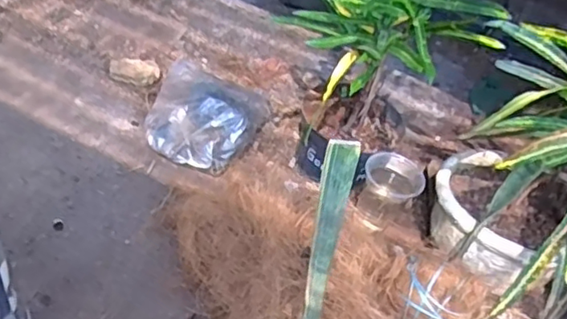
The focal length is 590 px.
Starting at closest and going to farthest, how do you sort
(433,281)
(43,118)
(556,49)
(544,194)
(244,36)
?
(556,49), (433,281), (544,194), (43,118), (244,36)

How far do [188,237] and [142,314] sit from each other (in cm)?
12.5

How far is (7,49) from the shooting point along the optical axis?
3.641 ft

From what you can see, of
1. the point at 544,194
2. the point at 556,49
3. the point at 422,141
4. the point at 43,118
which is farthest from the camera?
the point at 422,141

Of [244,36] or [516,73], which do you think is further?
[244,36]

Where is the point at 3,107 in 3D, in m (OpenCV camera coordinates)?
(-0.501, -0.094, 1.010)

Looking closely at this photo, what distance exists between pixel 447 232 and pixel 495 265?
74 mm

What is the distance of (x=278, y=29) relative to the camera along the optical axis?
1.276 m

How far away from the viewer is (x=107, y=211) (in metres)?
0.903

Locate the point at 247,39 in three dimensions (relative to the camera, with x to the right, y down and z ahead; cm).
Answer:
(-7.8, -25.4, 125.9)

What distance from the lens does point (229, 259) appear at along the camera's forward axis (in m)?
0.826

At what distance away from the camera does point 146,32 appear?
3.969 ft

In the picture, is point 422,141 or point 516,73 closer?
point 516,73

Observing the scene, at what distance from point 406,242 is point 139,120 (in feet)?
1.645

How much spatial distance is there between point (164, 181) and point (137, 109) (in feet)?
0.573

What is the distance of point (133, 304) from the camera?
81.2cm

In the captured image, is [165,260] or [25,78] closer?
[165,260]

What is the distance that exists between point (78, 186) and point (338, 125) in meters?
0.434

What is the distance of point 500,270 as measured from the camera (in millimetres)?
830

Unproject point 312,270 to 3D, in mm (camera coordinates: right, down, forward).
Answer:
(19, 77, 409)

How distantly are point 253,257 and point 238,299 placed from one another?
0.068 meters

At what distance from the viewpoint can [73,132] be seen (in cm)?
100.6

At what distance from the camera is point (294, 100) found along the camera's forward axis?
113.3 cm
